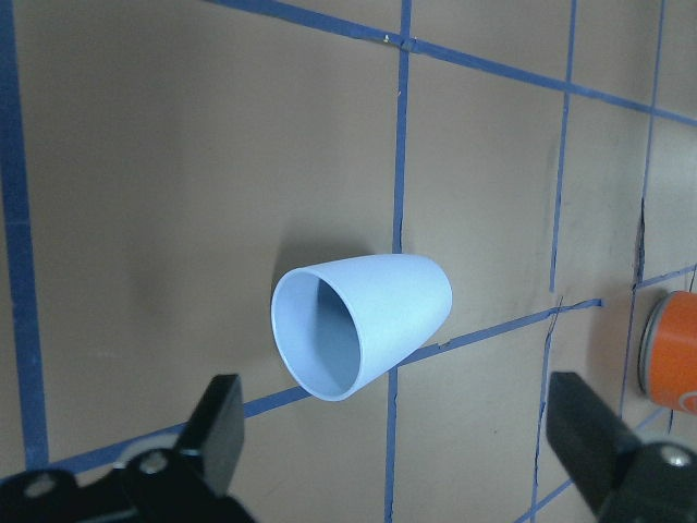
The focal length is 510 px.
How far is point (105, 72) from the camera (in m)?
0.237
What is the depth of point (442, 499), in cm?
44.9
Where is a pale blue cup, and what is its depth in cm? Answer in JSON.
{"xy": [320, 332], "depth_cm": 32.0}
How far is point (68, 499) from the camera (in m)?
0.090
